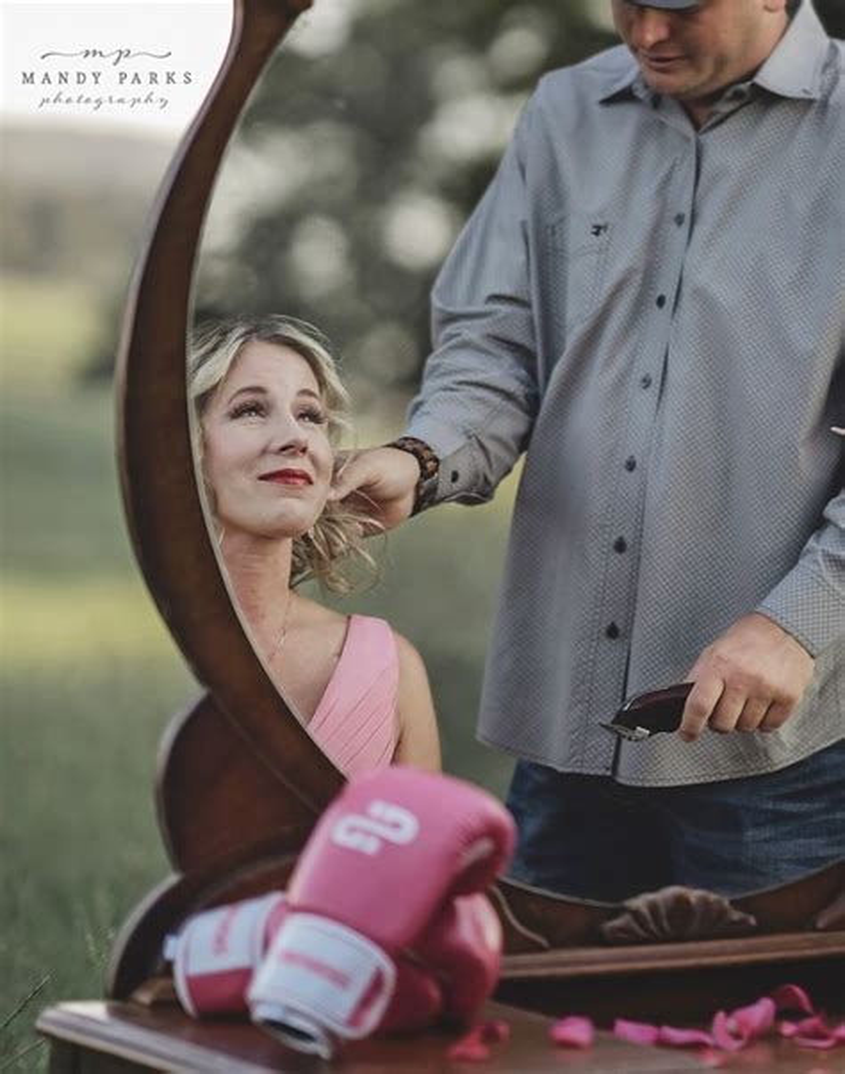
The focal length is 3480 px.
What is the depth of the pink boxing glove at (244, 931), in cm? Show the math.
Edges: (165, 959), (427, 978)
Real size ~ 22.1 cm
Size in pixels = sqrt((427 - 165)**2 + (978 - 959)**2) = 263 px
Depth = focal length * real size / size in pixels = 3480 * 22.1 / 263 = 292.4 cm
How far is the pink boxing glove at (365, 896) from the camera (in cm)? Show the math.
Edges: (440, 774), (317, 1057)
Real size ~ 24.5 cm
Size in pixels = sqrt((440 - 317)**2 + (1057 - 774)**2) = 309 px
Depth = focal length * real size / size in pixels = 3480 * 24.5 / 309 = 275.9 cm
